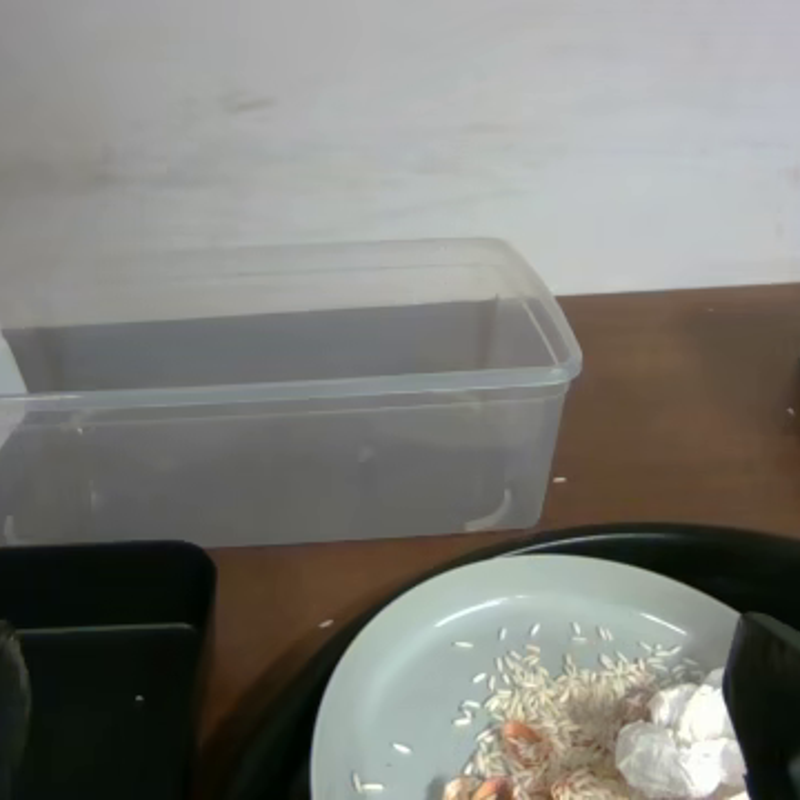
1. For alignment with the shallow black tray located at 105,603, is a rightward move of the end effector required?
Nope
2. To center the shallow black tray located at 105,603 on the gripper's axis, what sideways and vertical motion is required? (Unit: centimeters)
Left by 12.1 cm and down by 14.4 cm
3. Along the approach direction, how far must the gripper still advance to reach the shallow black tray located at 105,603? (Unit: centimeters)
17.1 cm
